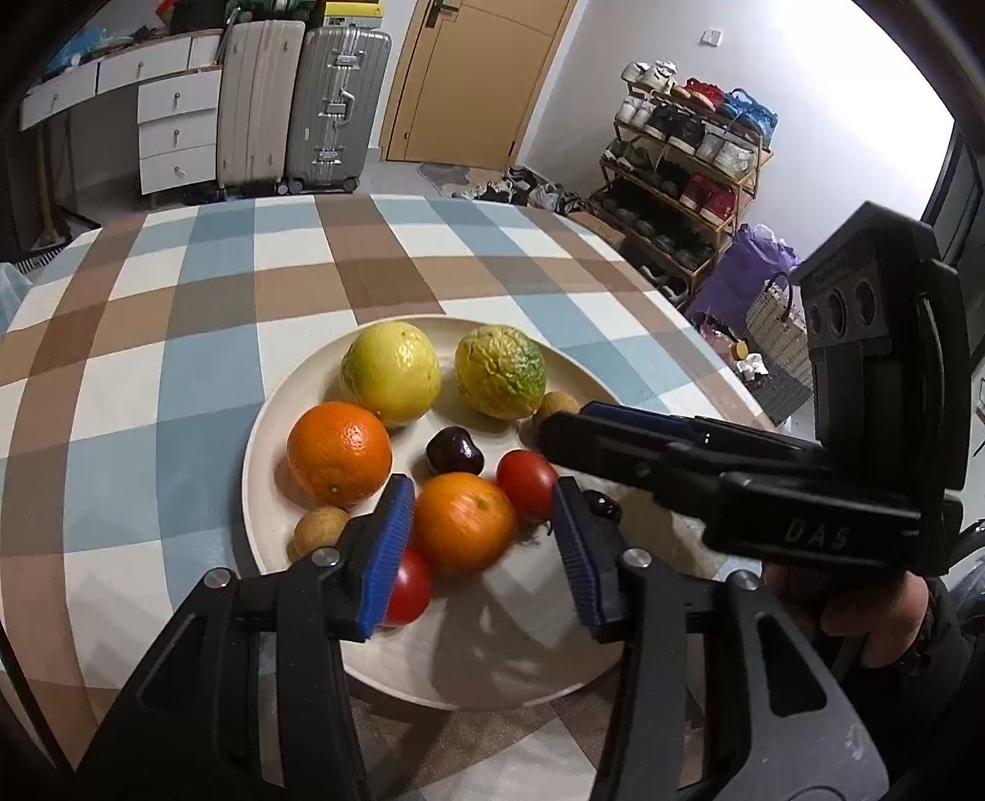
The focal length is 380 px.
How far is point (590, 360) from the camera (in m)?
0.28
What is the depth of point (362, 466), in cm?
13.0
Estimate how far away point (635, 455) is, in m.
0.11
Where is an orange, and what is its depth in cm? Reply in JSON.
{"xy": [463, 528], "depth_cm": 12.2}
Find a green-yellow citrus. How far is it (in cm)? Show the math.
Pixel: (500, 371)
Endpoints: (501, 325), (501, 420)
Size in pixels = 420 - 325 = 95 px
Physical size: about 4.8 cm
Depth = focal length * physical size / size in pixels = 380 * 4.8 / 95 = 19.2 cm
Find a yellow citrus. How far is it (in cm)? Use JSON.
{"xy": [391, 373], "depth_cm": 15.4}
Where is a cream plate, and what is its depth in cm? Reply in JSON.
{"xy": [493, 666], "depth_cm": 11.8}
